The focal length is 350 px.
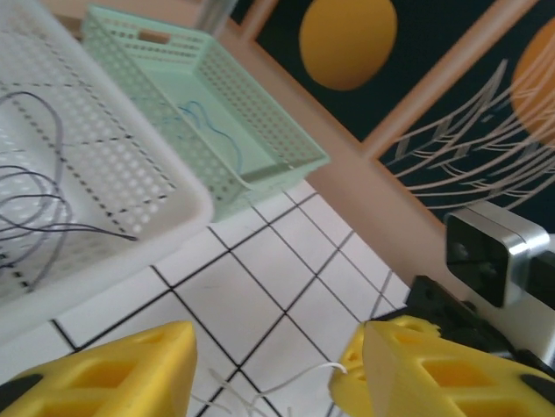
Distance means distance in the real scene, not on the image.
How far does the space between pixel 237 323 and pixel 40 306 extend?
219 mm

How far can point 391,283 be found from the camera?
61.2cm

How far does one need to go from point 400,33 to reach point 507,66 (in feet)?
0.569

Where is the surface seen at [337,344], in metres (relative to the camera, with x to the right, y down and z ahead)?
(0.075, 0.169, 0.430)

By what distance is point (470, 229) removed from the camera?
0.558ft

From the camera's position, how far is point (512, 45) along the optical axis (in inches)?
20.56

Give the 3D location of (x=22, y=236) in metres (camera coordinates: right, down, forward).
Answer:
(-0.211, 0.023, 0.282)

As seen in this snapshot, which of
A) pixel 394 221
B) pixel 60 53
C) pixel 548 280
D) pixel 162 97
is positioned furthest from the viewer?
pixel 394 221

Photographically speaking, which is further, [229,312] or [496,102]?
[496,102]

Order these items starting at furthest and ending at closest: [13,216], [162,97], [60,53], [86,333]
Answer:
[162,97]
[60,53]
[13,216]
[86,333]

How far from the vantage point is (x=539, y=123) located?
1.747 feet

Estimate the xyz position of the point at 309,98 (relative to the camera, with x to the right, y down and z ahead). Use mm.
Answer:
(64, -218, 692)

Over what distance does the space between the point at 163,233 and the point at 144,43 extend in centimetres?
43.2

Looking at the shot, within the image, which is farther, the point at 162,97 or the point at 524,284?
the point at 162,97

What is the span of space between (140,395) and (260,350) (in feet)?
1.040

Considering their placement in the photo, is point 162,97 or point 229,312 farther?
point 162,97

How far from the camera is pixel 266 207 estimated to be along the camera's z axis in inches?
21.01

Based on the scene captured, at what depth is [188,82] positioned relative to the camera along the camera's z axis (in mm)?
645

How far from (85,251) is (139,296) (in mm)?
63

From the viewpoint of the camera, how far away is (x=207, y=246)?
408mm

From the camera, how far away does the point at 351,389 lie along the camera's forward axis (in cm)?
16.7

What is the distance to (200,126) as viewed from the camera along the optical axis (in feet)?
1.865

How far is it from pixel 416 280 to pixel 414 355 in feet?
0.566
